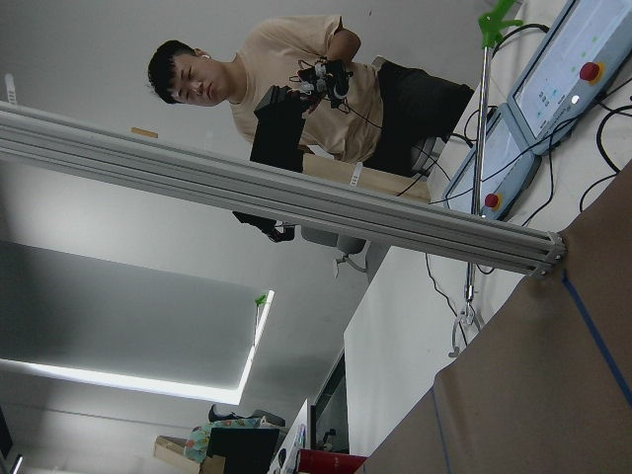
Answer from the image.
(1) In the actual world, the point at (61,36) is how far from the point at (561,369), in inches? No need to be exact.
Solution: 103 inches
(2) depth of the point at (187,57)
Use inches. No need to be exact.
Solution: 58 inches
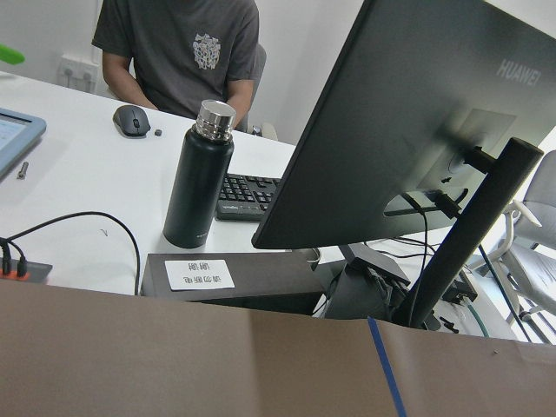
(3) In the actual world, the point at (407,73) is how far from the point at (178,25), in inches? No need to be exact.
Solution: 40 inches
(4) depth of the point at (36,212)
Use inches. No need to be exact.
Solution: 23 inches
